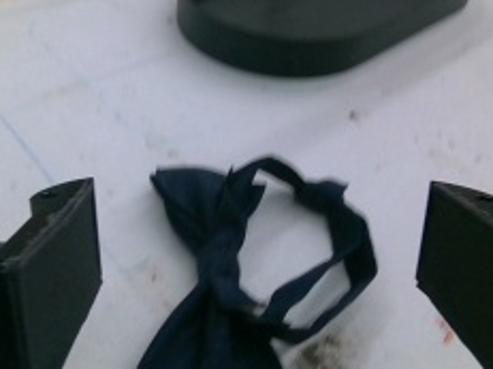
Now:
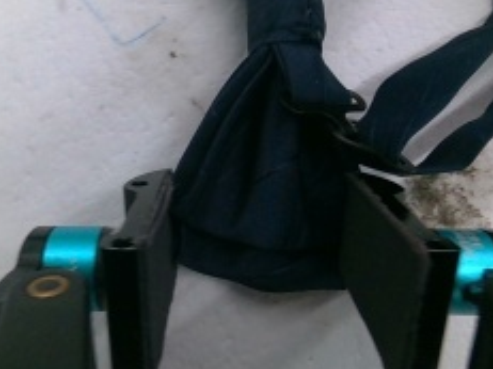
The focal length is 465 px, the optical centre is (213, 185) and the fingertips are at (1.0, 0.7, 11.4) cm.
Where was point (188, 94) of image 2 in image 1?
[162, 300]
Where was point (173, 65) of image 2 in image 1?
[154, 283]
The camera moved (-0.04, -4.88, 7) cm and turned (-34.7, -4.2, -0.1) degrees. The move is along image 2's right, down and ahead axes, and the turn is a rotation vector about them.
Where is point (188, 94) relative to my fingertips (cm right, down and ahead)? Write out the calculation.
Same point in image 1: (162, 300)
Lens distortion: small
Corrected for the turn = (162, 300) rotated by (34.7, 4.2, 0.1) degrees = (196, 8)
Shift in y = 8 − 94 = -86 px
Pixels from centre = 8 − 185 = -177 px
Depth = (focal length × move down − pixels from centre × move ahead) ÷ shift = (465 × (-4.88) − (-177) × 7) ÷ (-86) = (-2269.2 − (-1239)) ÷ (-86) = -1030.2 ÷ (-86) = 12.0 cm
Right of the camera = (x − centre x) × depth ÷ focal length = (188 − 213) × 12.0 ÷ 465 = -0.6 cm
Down from the camera = (y − centre y) × depth ÷ focal length = (94 − 185) × 12.0 ÷ 465 = -2.3 cm
From the fingertips = (right, down, depth) − fingertips = (-0.6, -2.3, 12.0) − (1.0, 0.7, 11.4) = (-1.6, -3.0, 0.6) cm
Would closing now pinch that exact spot? no
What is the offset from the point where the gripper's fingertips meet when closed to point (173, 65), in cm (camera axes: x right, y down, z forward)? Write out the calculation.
Same point in image 1: (154, 283)
Lens distortion: small
Corrected for the turn = (154, 283) rotated by (34.7, 4.2, 0.1) degrees = (187, -10)
Shift in y = -10 − 65 = -75 px
Pixels from centre = -10 − 185 = -195 px
Depth = (focal length × move down − pixels from centre × move ahead) ÷ shift = (465 × (-4.88) − (-195) × 7) ÷ (-75) = (-2269.2 − (-1365)) ÷ (-75) = -904.2 ÷ (-75) = 12.1 cm
Right of the camera = (x − centre x) × depth ÷ focal length = (173 − 213) × 12.1 ÷ 465 = -1.0 cm
Down from the camera = (y − centre y) × depth ÷ focal length = (65 − 185) × 12.1 ÷ 465 = -3.1 cm
From the fingertips = (right, down, depth) − fingertips = (-1.0, -3.1, 12.1) − (1.0, 0.7, 11.4) = (-2.0, -3.8, 0.7) cm
Would closing now pinch that exact spot? no
